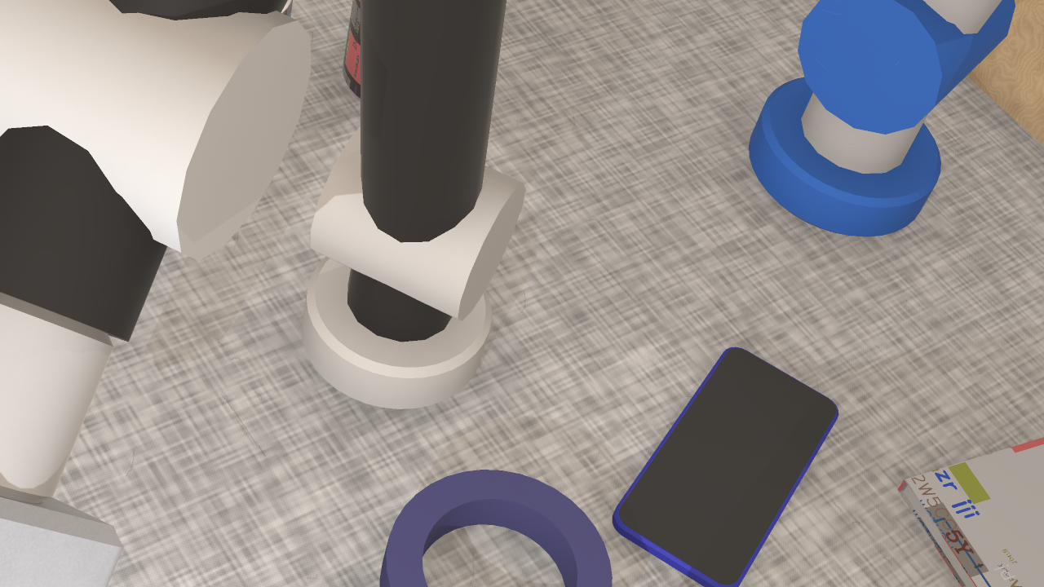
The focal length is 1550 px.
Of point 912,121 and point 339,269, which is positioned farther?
point 912,121

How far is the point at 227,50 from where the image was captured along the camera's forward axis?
1.372 feet

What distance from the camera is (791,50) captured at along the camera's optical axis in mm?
1094

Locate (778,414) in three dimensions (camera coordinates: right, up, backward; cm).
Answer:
(14.3, -6.7, -86.1)

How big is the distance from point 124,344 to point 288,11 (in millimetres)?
205

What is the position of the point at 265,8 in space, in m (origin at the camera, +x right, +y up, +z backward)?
(-0.072, 0.080, -0.437)

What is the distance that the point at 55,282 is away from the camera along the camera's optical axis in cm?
42.0

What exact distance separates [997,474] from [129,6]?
1.980 ft

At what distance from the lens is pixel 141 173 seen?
1.379ft

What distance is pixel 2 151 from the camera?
1.402 ft

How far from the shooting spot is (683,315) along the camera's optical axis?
90.7 centimetres

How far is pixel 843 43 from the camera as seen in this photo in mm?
899

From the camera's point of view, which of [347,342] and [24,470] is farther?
[347,342]

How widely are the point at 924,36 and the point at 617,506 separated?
12.40 inches

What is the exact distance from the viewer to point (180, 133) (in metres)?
0.41

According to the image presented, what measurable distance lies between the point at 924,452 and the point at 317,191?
382mm

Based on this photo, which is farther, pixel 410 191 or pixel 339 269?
pixel 339 269

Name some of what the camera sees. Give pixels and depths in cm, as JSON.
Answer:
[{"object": "phone", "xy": [726, 470], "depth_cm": 82.8}]
